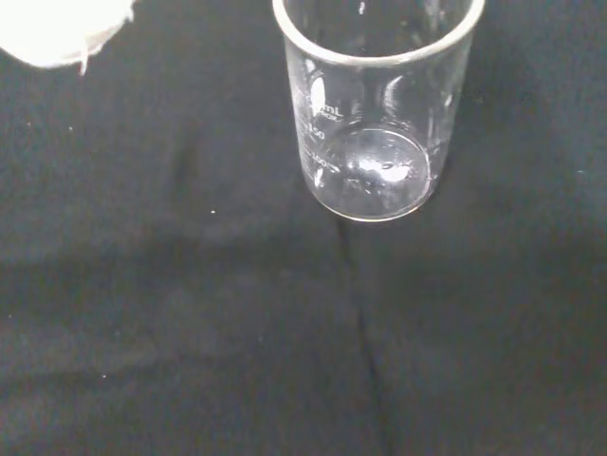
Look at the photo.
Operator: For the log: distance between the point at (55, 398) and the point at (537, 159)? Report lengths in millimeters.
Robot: about 231 millimetres
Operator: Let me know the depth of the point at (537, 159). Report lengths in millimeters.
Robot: about 269 millimetres
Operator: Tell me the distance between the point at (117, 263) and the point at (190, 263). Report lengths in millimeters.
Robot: about 32 millimetres
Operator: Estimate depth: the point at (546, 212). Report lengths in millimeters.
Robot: about 257 millimetres
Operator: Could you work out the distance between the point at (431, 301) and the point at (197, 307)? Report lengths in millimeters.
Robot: about 98 millimetres
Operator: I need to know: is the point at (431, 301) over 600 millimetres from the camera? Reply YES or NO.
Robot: NO
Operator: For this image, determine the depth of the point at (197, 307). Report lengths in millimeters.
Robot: about 245 millimetres
